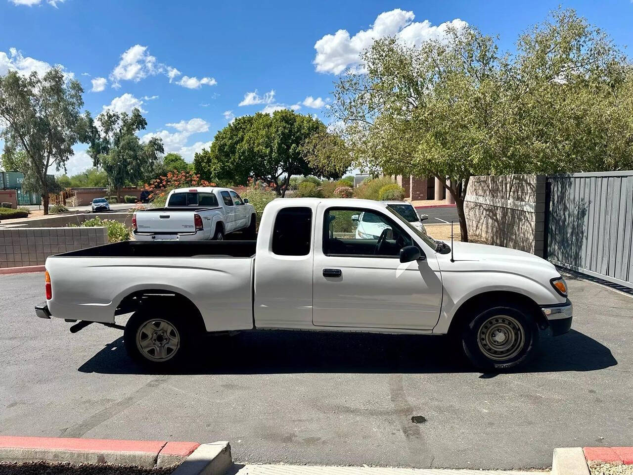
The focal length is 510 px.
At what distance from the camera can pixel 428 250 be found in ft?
17.8

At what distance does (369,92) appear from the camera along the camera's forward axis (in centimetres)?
1476

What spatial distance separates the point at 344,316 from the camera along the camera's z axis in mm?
5441

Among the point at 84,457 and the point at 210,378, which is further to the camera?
the point at 210,378

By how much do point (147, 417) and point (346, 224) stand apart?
2.97 meters

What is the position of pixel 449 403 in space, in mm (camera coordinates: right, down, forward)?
(1259, 1563, 4785)

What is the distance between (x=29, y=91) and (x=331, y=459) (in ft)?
139

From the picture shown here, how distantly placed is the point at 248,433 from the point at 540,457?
7.60ft

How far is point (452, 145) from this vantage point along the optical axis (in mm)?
11844

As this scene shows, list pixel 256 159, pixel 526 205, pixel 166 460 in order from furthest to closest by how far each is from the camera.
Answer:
pixel 256 159, pixel 526 205, pixel 166 460

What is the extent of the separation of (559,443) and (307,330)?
102 inches

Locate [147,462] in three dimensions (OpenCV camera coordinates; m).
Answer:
(-1.24, 1.65, 3.72)

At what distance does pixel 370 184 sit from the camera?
36.6m

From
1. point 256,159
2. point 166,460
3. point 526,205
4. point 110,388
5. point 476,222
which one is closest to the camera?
point 166,460

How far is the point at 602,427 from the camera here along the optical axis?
4.25 meters

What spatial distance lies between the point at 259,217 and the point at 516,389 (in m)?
16.0

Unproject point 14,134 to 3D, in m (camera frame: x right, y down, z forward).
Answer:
(-22.80, -7.79, 38.25)

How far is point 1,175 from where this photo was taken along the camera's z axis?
72.4 metres

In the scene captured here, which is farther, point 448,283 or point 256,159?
point 256,159

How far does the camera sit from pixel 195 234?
1279 centimetres

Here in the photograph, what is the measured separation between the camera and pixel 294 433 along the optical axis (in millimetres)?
4285

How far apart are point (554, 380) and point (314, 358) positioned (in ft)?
8.60

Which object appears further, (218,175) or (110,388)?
(218,175)
